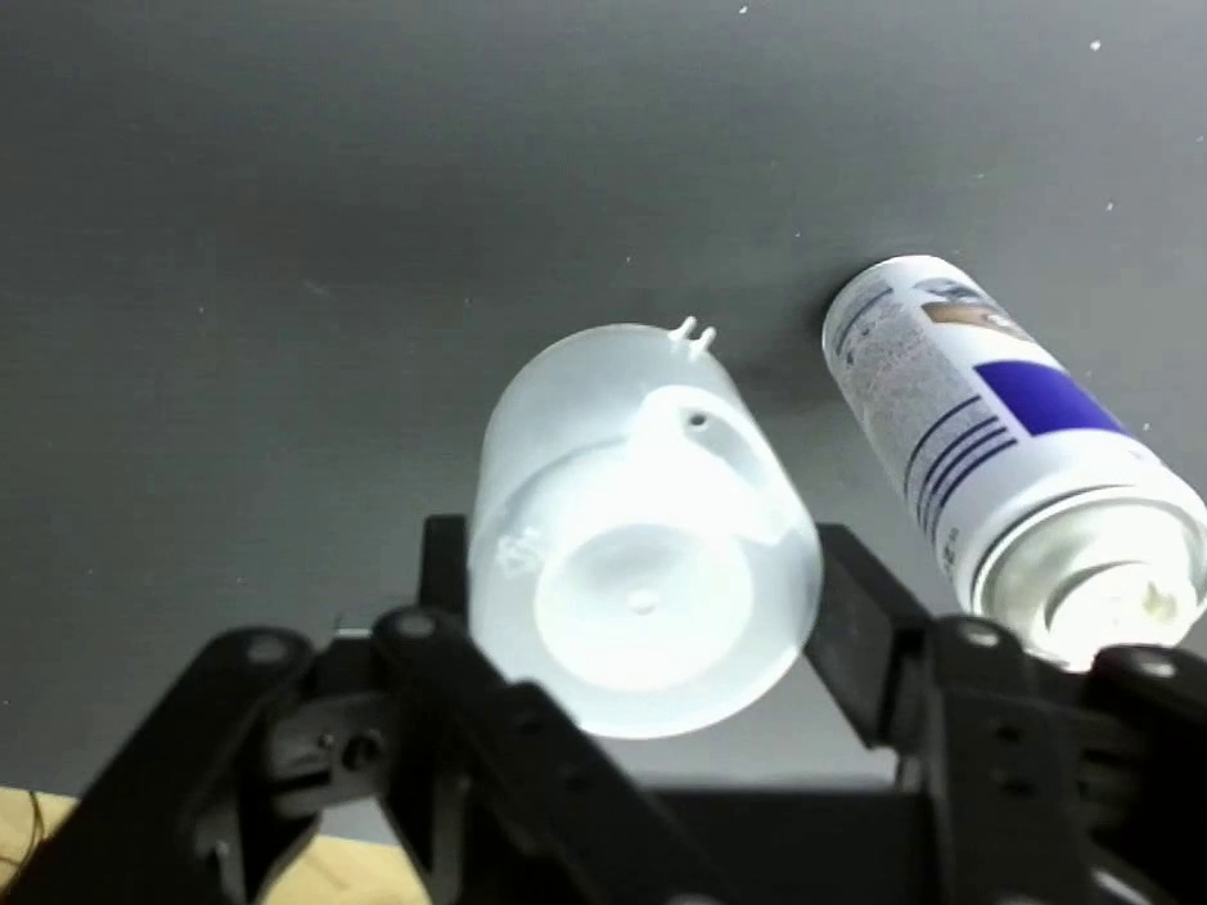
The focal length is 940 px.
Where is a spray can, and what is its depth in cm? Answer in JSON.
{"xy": [1021, 451], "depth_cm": 24.9}
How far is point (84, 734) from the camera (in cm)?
56.3
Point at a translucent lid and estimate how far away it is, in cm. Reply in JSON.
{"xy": [643, 540], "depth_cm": 15.6}
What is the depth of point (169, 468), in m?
0.458
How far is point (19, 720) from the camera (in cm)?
56.2
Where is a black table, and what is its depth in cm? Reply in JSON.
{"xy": [27, 386], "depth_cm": 44.0}
